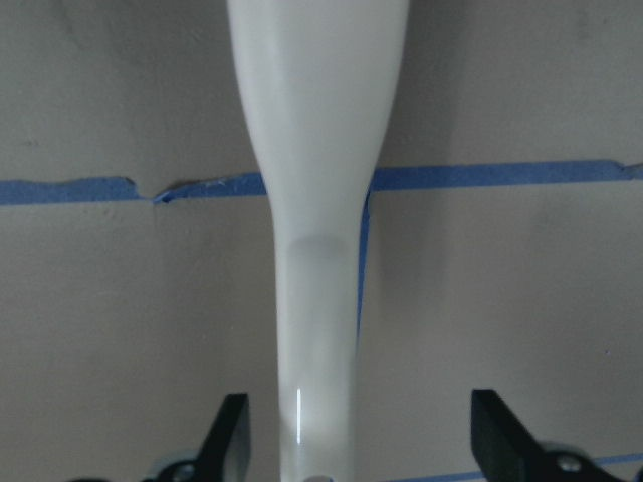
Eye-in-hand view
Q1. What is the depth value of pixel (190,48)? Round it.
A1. 0.15 m

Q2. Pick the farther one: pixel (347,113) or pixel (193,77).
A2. Pixel (193,77)

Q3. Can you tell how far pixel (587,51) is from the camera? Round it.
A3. 0.16 m

